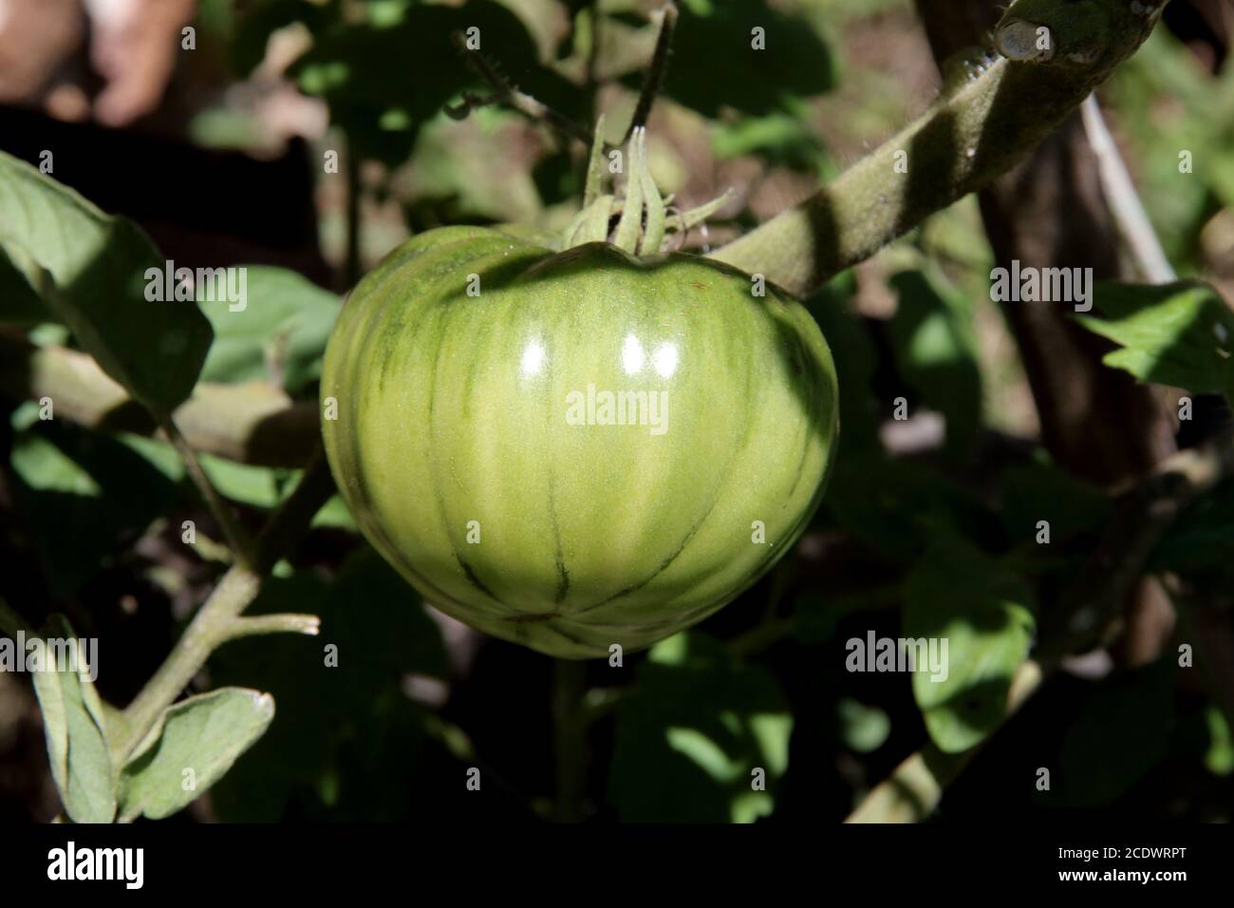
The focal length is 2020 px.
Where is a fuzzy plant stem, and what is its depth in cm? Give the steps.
Location: (229, 613)
Endpoints: (115, 761), (329, 477)
Apparent span = √((329 − 115)² + (761 − 477)²) = 356 px
Physical span ≈ 6.4 cm
Depth = focal length × physical span ÷ apparent span = 2020 × 6.4 ÷ 356 = 36.3 cm
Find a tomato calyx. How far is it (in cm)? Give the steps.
Location: (632, 206)
Endpoints: (584, 193), (701, 222)
Apparent span = √((701 − 584)² + (222 − 193)²) = 121 px
Physical span ≈ 2.0 cm
Depth = focal length × physical span ÷ apparent span = 2020 × 2.0 ÷ 121 = 33.4 cm
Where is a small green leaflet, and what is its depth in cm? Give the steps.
Location: (970, 639)
Endpoints: (962, 750), (965, 545)
Apparent span = √((965 − 962)² + (750 − 545)²) = 205 px
Physical span ≈ 4.1 cm
Depth = focal length × physical span ÷ apparent span = 2020 × 4.1 ÷ 205 = 40.4 cm
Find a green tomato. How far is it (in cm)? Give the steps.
Location: (576, 431)
Endpoints: (325, 398), (825, 468)
Apparent span = √((825 − 325)² + (468 − 398)²) = 505 px
Physical span ≈ 7.8 cm
Depth = focal length × physical span ÷ apparent span = 2020 × 7.8 ÷ 505 = 31.2 cm
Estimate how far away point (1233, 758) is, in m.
0.492
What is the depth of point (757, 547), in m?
0.323
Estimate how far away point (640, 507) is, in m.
0.308
